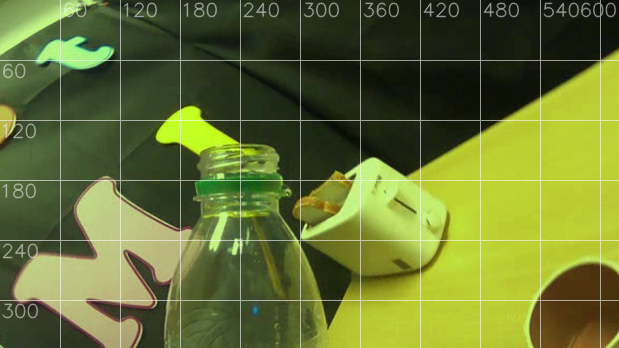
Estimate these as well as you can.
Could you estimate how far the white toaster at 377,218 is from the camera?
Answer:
488 millimeters.
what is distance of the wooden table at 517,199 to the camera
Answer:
461 millimeters.
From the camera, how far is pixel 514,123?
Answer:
611 millimeters.
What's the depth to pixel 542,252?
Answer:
347 millimeters.
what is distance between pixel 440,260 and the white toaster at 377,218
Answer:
139 millimeters.
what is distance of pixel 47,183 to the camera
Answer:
601 millimeters.
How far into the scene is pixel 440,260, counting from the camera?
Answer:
507 millimeters.
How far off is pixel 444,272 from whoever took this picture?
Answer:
476 millimeters.
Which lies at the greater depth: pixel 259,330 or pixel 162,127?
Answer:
Pixel 162,127.
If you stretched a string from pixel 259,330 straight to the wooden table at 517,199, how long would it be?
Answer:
499 millimeters.
